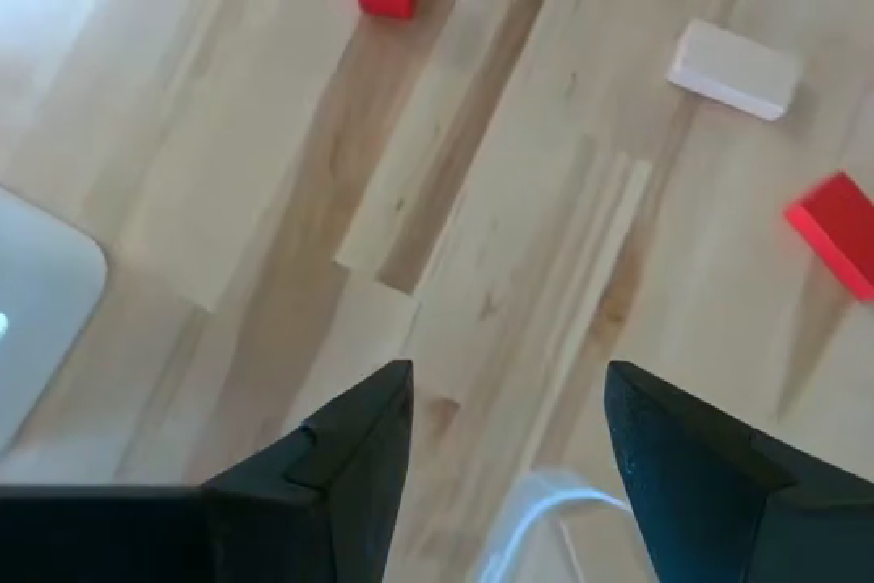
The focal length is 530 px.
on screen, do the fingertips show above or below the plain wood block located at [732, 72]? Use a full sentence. In the 2D image, the fingertips are below the plain wood block located at [732, 72].
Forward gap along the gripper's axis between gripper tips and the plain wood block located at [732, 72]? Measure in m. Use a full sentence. Measured along the approach axis, the fingertips are short of the plain wood block located at [732, 72] by 0.191 m.
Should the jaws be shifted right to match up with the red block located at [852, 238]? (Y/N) Y
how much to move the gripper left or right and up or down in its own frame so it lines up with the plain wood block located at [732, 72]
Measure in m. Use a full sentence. To line the gripper up with the plain wood block located at [732, 72] in its own frame, it should move 0.123 m to the right and 0.072 m up.
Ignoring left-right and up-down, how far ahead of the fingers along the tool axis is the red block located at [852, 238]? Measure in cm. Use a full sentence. The approach-axis offset between the TCP and the red block located at [852, 238] is 15.4 cm.
